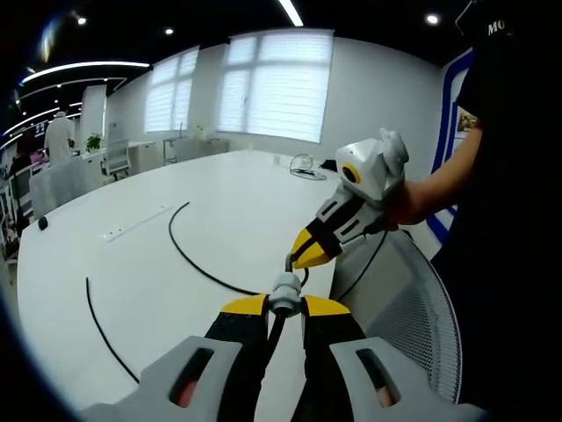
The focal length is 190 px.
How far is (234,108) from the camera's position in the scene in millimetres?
2668

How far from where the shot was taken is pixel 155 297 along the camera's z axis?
0.268 meters

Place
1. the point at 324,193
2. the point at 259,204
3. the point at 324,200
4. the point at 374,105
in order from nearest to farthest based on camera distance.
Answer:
1. the point at 259,204
2. the point at 324,200
3. the point at 324,193
4. the point at 374,105

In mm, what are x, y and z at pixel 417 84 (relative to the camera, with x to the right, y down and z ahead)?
(1814, -1743, 1562)

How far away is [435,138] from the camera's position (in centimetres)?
172.3

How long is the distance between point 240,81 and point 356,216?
3.237 meters

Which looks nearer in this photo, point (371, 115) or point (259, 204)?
point (259, 204)

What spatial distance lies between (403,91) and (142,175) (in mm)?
2960

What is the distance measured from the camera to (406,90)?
5.501ft

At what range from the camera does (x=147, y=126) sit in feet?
11.462

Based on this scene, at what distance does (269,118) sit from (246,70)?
1005 mm

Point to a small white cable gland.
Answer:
(285,293)

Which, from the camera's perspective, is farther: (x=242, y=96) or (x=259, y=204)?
(x=242, y=96)

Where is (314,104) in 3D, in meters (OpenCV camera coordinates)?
(0.435, -1.525, 2.258)

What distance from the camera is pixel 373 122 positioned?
2043 millimetres

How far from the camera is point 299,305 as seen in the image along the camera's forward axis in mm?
108

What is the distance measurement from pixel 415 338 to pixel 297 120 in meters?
2.727

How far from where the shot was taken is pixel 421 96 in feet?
5.266
